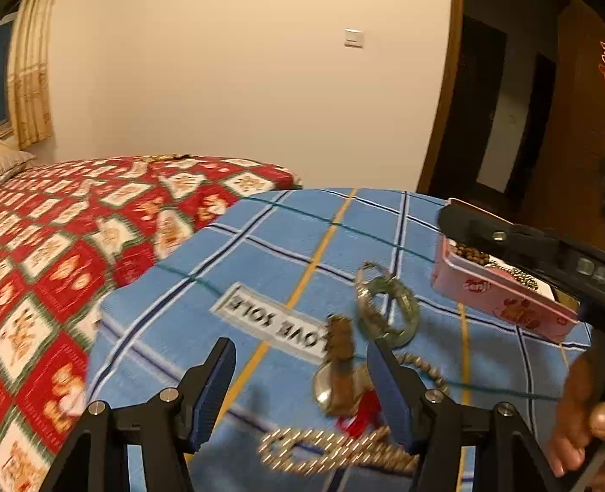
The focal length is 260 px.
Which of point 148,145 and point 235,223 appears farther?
point 148,145

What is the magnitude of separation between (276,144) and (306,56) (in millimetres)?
519

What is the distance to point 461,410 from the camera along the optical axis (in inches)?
2.45

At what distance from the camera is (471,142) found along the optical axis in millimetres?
2371

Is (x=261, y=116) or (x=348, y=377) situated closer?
(x=348, y=377)

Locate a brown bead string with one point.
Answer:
(426, 371)

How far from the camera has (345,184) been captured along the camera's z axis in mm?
1412

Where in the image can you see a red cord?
(362,412)

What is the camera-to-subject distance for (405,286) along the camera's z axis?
9.55 inches

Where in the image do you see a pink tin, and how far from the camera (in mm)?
[499, 296], 205 mm

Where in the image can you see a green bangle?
[392,309]

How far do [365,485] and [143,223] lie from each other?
0.352 meters

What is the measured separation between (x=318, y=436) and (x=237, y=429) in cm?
4.7

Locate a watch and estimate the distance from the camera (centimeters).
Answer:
[336, 378], 15.0 centimeters

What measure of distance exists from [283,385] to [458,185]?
3.267 m

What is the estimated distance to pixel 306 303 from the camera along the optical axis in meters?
0.214

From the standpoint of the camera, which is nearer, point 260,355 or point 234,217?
point 260,355

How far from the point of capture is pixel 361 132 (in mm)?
1232

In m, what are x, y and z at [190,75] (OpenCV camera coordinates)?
(-0.631, -1.004, 1.183)

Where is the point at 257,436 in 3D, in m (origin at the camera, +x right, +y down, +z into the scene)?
(-0.026, 0.107, 0.120)

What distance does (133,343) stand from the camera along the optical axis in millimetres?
141

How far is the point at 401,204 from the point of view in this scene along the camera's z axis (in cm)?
37.7

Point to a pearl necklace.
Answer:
(332, 449)
